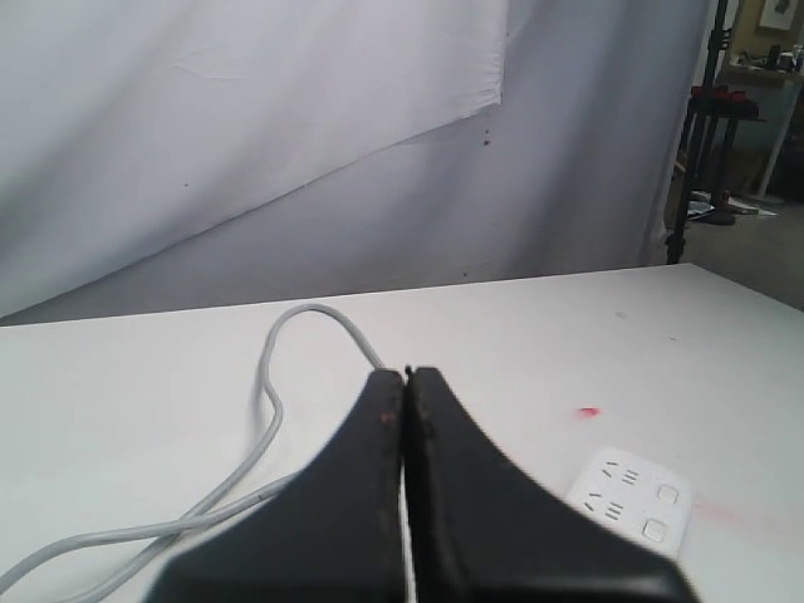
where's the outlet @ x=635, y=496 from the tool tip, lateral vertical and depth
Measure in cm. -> right 15.5, down 21.2, forward 23.5
